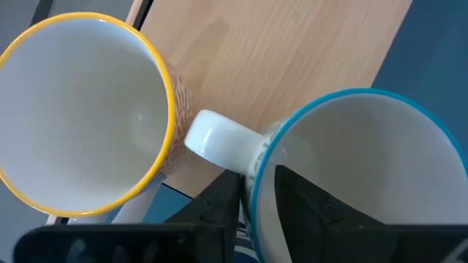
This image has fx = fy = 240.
Q: If the camera had to dodge the mug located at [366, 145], which way should it dodge, left or right?
A: left
Q: Nudging the mug sideways with fingers on its right side in the camera's view: toward the gripper or away from the gripper?
A: toward the gripper
